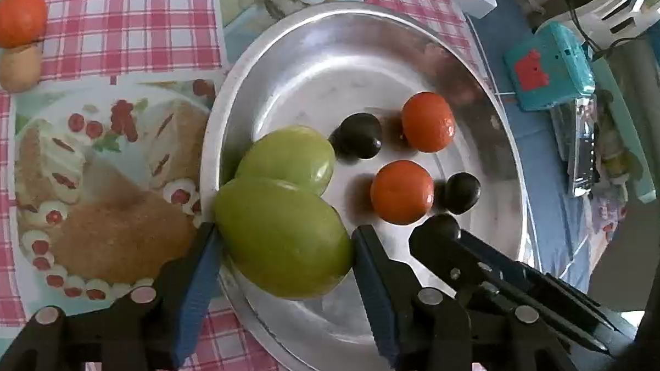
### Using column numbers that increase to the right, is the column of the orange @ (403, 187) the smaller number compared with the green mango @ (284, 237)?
No.

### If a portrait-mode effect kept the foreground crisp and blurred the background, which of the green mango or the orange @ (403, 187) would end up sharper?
The green mango.

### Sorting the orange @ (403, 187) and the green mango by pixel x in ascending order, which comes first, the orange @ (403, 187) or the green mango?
The green mango.

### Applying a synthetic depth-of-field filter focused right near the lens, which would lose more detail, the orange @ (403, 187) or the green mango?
The orange.

